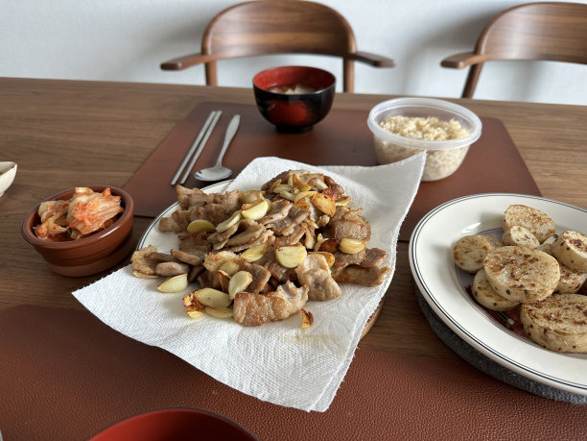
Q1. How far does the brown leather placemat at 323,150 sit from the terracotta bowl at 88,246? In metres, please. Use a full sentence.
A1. The 3D distance between the terracotta bowl at 88,246 and the brown leather placemat at 323,150 comes to 0.341 m.

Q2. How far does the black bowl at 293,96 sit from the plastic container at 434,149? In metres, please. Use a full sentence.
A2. The 3D distance between the plastic container at 434,149 and the black bowl at 293,96 comes to 0.195 m.

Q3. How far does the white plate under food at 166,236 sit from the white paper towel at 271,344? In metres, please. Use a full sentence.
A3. The 3D distance between the white paper towel at 271,344 and the white plate under food at 166,236 comes to 0.169 m.

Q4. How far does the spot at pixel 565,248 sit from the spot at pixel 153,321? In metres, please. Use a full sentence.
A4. The 3D distance between the spot at pixel 153,321 and the spot at pixel 565,248 comes to 0.358 m.

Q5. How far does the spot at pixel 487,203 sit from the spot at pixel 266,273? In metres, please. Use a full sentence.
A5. The 3D distance between the spot at pixel 266,273 and the spot at pixel 487,203 comes to 0.250 m.

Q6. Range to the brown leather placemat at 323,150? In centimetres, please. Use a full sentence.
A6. Measured from the camera, the brown leather placemat at 323,150 is 75.9 cm away.

